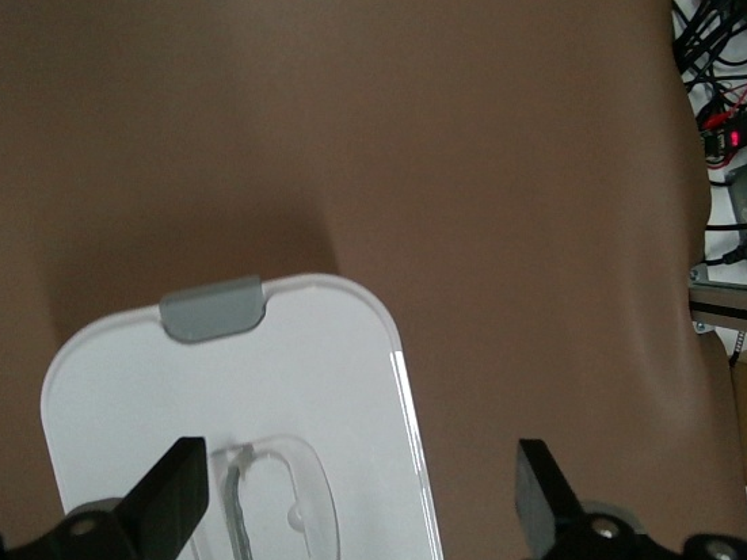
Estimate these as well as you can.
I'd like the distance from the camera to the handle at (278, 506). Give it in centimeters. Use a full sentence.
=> The range from the camera to the handle at (278, 506) is 35.5 cm.
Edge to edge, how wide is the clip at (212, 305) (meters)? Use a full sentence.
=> A grasp on the clip at (212, 305) requires a jaw opening of about 0.035 m.
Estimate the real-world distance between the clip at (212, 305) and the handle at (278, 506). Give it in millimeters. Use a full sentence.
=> The 3D distance between the clip at (212, 305) and the handle at (278, 506) comes to 144 mm.
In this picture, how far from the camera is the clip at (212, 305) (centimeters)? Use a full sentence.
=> The range from the camera to the clip at (212, 305) is 33.5 cm.
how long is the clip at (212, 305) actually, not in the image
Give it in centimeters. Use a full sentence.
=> The true length of the clip at (212, 305), not its pixel size, is 6.6 cm.
